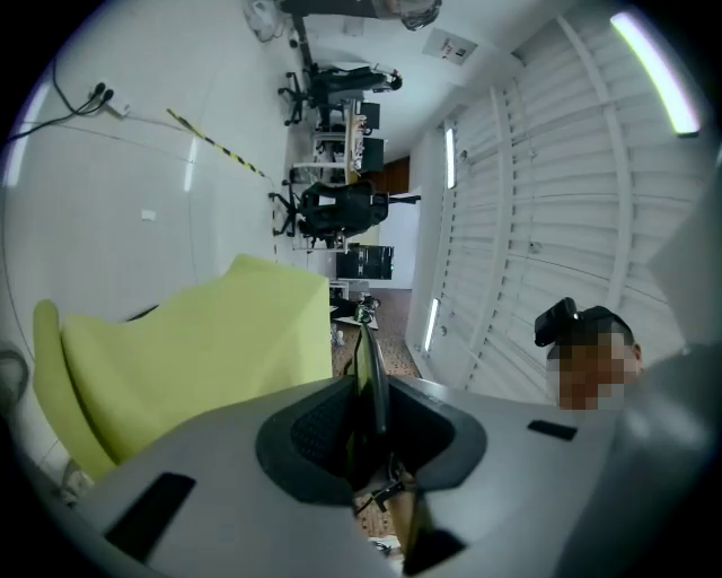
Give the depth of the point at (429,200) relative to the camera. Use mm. 3659 mm
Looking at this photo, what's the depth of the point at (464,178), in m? 2.731 m
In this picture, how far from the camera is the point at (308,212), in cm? 154.6 cm
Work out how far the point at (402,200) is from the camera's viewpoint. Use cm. 592.7 cm
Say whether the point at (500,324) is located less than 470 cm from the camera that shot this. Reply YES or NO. YES
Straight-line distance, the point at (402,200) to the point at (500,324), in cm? 555.0 cm
